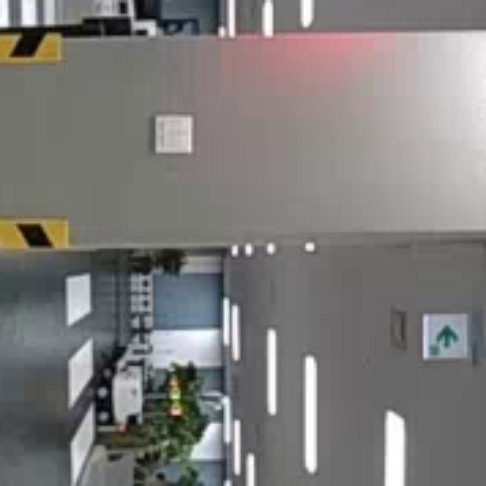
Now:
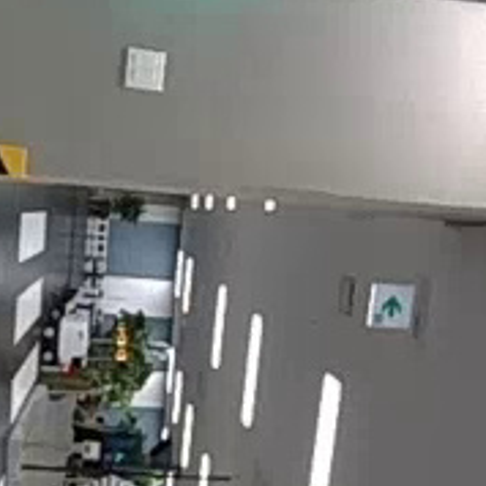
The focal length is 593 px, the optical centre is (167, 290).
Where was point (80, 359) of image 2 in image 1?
[135, 416]
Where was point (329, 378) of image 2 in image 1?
[391, 415]
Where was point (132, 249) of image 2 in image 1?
[177, 302]
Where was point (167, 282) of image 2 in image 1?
[215, 331]
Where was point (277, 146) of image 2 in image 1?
[309, 191]
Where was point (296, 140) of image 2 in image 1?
[327, 183]
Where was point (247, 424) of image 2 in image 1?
[311, 469]
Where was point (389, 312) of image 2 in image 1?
[444, 343]
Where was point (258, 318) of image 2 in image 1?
[310, 360]
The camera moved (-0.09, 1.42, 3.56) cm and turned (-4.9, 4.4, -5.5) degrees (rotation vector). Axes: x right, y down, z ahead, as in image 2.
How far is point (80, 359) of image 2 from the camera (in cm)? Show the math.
Match in image 1: (135, 416)
Lens distortion: small
Without the rotation = (135, 416) rotated by (4.9, -4.4, 5.5) degrees = (80, 359)
Shift in x = 80 - 80 = 0 px, too small to triangulate
Estimated depth ≈ 906.2 cm
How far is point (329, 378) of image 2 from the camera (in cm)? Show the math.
Match in image 1: (391, 415)
Lens distortion: small
Without the rotation = (391, 415) rotated by (4.9, -4.4, 5.5) degrees = (327, 378)
Shift in x = 327 - 329 = -2 px, too small to triangulate
Estimated depth ≈ 427.2 cm
